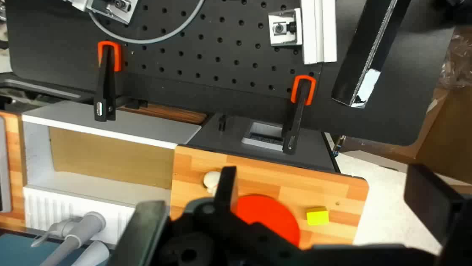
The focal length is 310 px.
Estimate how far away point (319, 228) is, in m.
0.648
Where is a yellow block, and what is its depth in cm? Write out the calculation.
Location: (316, 213)
Edge pixels: (306, 217), (328, 214)
Size in pixels = √((328 − 306)² + (217 − 214)²) = 22 px
Real size ≈ 4.4 cm
Distance = focal length × real size ÷ size in pixels = 310 × 4.4 ÷ 22 = 62.0 cm
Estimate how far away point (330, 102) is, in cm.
43.2
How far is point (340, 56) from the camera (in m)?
0.413
